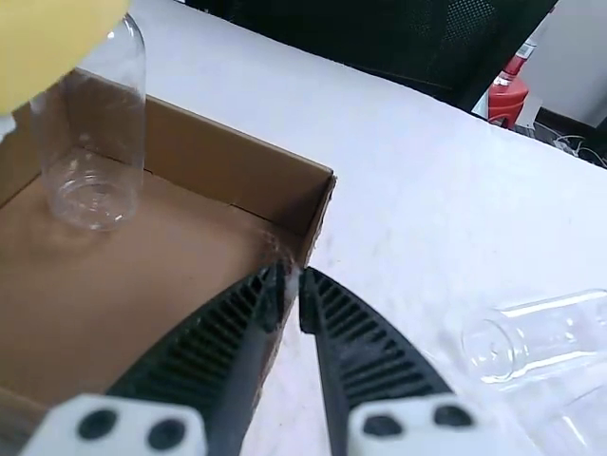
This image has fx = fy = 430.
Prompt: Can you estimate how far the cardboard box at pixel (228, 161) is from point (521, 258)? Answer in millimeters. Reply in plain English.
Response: Estimated: 225 millimetres.

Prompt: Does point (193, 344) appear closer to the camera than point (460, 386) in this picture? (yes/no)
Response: yes

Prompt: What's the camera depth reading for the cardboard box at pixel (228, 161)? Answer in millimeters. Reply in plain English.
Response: About 246 millimetres from the camera.

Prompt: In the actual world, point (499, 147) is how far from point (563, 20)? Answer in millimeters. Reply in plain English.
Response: Somewhere around 1464 millimetres.

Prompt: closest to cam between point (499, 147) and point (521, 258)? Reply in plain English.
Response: Closer: point (521, 258)

